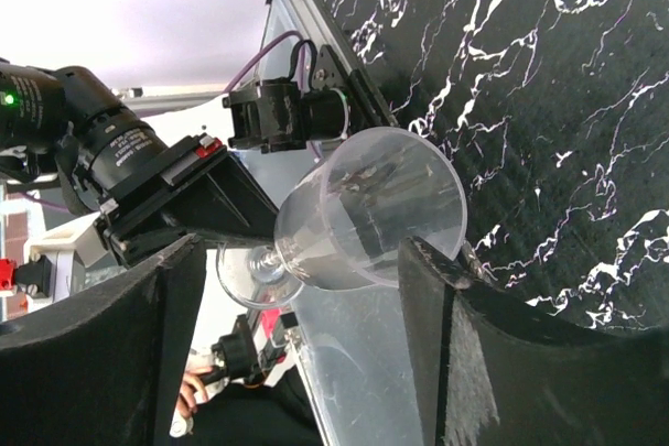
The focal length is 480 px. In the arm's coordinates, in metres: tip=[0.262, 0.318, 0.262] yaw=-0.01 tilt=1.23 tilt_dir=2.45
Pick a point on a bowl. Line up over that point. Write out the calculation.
Bowl: pixel (375, 208)
Where the gripper would land: (369, 231)
Gap right in the picture ≈ -0.002 m
Gap up in the picture ≈ 0.007 m
Picture right, in the arm's axes = (cos(yaw), sin(yaw)) = (cos(-0.01), sin(-0.01)) = (1.000, -0.010)
Picture up, in the arm's axes = (-sin(yaw), cos(yaw)) = (0.010, 1.000)
Move = gap right · picture right + gap up · picture up = -0.002 · (1.000, -0.010) + 0.007 · (0.010, 1.000) = (-0.002, 0.007) m
Target = tip + move = (0.262, 0.318) + (-0.002, 0.007) = (0.260, 0.325) m
Distance to move = √((-0.002)² + 0.007²) = 0.007 m
Already lined up (within 0.02 m)? 0.007 < 0.02, so yes
